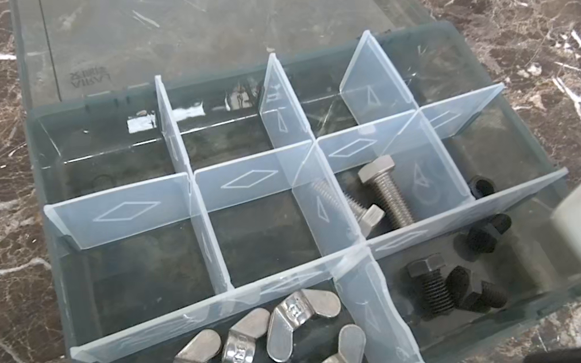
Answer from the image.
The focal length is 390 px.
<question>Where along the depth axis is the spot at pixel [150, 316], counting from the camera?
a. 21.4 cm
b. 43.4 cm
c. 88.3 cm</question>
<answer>a. 21.4 cm</answer>
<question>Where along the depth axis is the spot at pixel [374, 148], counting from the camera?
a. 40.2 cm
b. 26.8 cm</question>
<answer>b. 26.8 cm</answer>
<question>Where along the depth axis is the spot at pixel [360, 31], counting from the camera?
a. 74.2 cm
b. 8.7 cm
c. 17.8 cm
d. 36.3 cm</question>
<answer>d. 36.3 cm</answer>
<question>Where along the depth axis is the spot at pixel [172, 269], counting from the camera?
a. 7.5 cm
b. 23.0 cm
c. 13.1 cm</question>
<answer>b. 23.0 cm</answer>
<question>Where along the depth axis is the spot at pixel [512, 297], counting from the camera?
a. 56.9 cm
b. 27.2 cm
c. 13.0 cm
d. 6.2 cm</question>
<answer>b. 27.2 cm</answer>
